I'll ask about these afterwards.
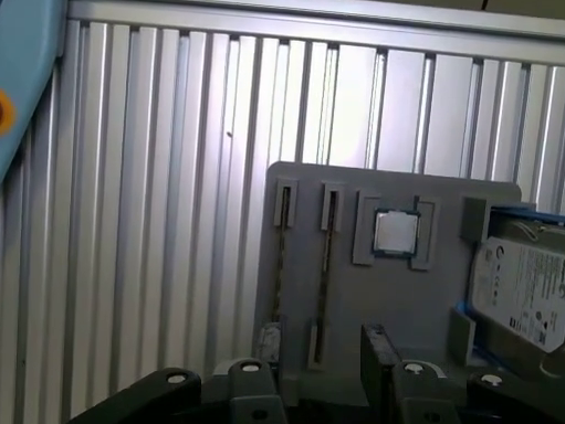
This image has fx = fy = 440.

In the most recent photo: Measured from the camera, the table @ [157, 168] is 35.8 cm away.
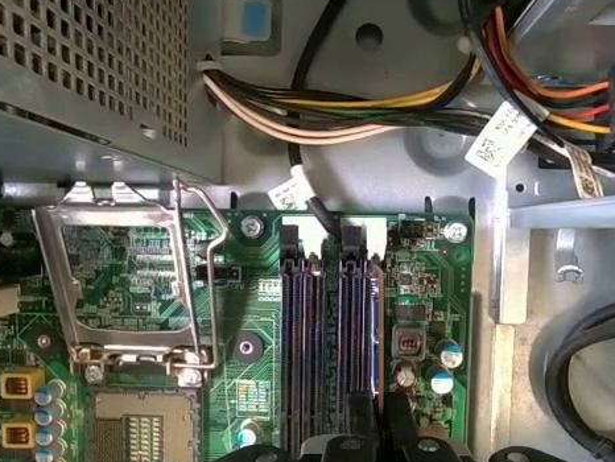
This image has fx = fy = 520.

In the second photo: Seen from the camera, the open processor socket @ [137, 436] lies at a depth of 19.2 cm.
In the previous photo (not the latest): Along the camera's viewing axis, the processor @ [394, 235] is 34.0 cm out.
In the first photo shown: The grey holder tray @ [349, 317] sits 35.5 cm from the camera.
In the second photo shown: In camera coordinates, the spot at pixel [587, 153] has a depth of 15.7 cm.
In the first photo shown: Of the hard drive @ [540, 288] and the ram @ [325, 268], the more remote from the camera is the ram.
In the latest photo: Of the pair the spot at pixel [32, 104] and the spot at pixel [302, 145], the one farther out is the spot at pixel [302, 145].
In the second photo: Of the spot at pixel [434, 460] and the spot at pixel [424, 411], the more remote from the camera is the spot at pixel [424, 411].
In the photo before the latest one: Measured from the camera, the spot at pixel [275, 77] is 35.1 cm away.
